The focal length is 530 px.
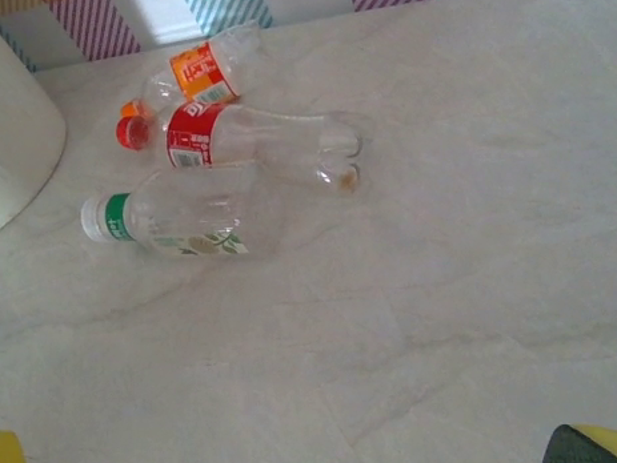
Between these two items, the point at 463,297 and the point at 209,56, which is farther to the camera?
the point at 209,56

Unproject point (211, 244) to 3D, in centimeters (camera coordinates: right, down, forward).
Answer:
(-7.0, 0.9, 37.3)

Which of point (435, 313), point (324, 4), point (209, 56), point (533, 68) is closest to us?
point (435, 313)

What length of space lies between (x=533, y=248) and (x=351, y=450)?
167mm

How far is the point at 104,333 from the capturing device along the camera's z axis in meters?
0.398

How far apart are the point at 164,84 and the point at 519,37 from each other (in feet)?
1.001

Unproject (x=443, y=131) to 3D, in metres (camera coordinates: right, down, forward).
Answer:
(0.102, -0.076, 0.409)

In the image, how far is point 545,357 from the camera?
11.57 inches

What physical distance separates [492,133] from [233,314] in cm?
22.9

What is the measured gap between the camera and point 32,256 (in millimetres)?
477

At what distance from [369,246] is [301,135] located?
0.097m

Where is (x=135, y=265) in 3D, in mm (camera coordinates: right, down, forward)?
(-145, 28, 429)

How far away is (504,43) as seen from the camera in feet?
1.447

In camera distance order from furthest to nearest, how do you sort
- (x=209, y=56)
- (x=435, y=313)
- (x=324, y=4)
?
(x=324, y=4) → (x=209, y=56) → (x=435, y=313)

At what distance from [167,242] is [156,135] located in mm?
152

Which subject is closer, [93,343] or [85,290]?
[93,343]

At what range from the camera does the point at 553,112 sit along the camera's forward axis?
38.6 cm

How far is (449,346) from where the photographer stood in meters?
0.313

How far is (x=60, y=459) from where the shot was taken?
0.346 metres

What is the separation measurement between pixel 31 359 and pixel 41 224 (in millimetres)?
151

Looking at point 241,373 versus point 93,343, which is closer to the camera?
point 241,373

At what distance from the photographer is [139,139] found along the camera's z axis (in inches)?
18.91

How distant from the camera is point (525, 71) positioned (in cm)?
41.7
